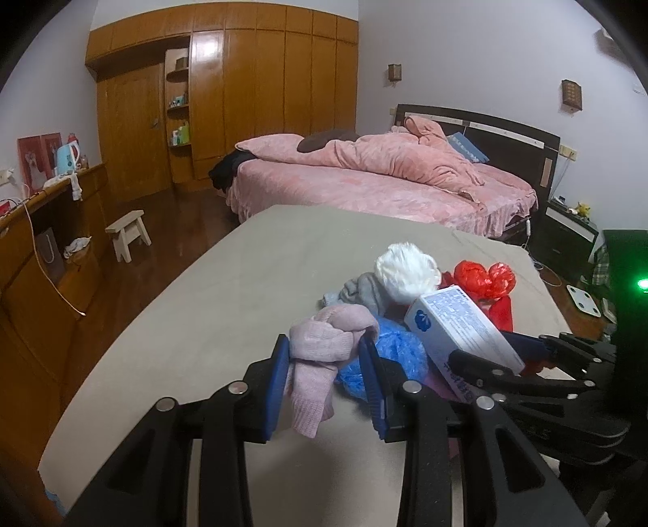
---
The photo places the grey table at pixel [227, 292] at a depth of 28.3cm.
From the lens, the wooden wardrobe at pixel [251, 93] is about 225.0cm away.
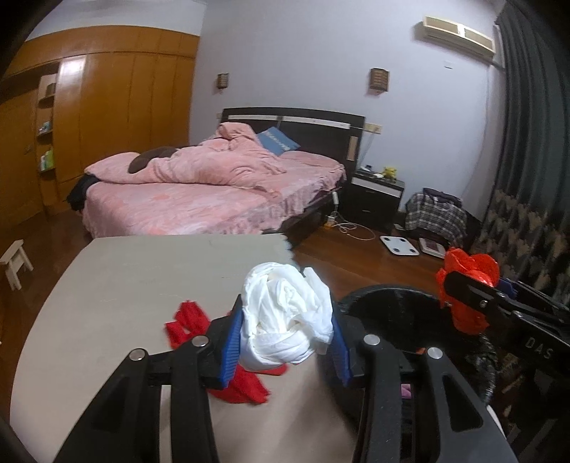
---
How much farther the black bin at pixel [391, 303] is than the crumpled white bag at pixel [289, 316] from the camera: 30.3cm.
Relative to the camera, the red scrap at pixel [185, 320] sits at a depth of 30.0cm.
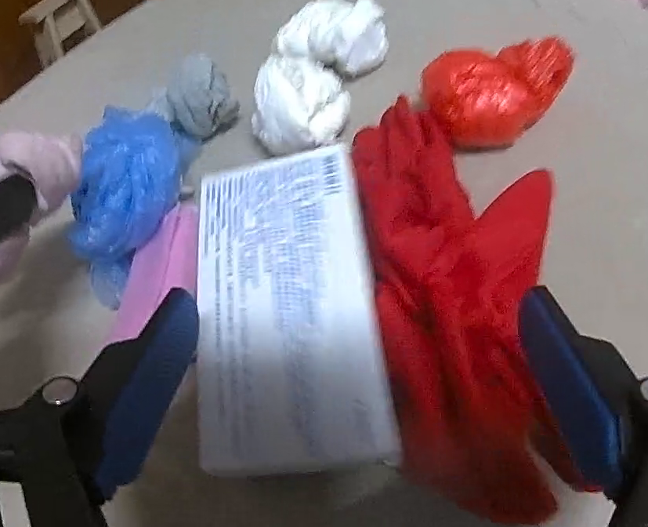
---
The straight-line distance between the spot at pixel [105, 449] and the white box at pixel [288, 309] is 7.7cm.
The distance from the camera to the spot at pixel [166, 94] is 27.7cm.
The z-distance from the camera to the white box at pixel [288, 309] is 13.9cm.
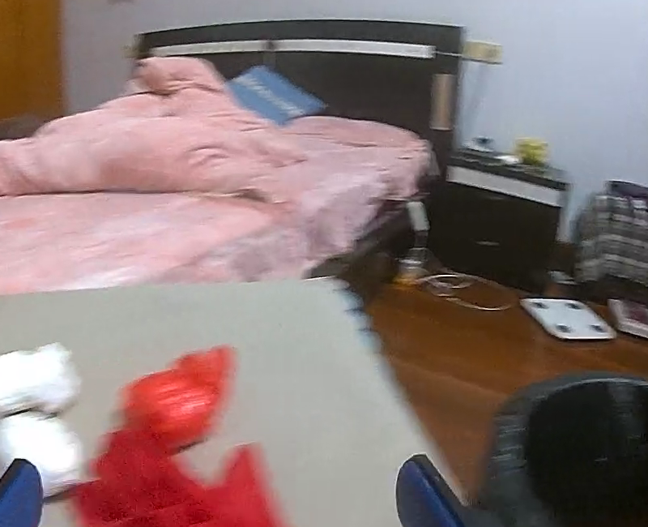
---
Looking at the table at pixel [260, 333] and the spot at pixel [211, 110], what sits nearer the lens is the table at pixel [260, 333].
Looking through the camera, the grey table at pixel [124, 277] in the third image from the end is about 36.6cm away.
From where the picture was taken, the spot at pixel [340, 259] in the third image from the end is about 145.3cm away.
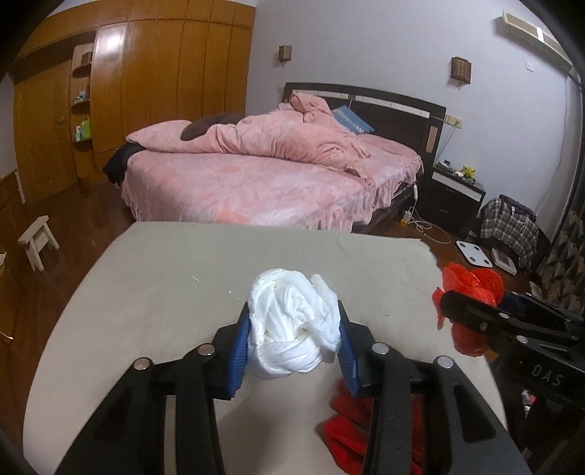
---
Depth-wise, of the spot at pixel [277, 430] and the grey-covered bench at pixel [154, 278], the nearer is the spot at pixel [277, 430].
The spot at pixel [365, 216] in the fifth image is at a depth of 95.0cm.
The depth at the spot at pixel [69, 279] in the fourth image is 64.3cm.
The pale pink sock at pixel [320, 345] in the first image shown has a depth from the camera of 11.3cm.
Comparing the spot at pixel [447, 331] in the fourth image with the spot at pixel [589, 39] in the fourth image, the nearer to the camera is the spot at pixel [447, 331] in the fourth image.
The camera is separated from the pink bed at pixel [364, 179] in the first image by 96.6cm.
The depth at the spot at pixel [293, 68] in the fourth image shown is 239.1cm.
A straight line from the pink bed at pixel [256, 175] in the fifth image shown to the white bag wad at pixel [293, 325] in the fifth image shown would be 70.5cm long.
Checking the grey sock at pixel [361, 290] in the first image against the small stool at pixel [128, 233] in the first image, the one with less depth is the grey sock.
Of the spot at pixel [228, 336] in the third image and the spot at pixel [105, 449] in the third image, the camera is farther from the spot at pixel [228, 336] in the third image.
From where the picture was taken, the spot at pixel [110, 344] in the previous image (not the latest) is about 39.9cm away.
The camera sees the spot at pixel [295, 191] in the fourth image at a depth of 122.5cm.
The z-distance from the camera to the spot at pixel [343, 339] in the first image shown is 11.5cm.
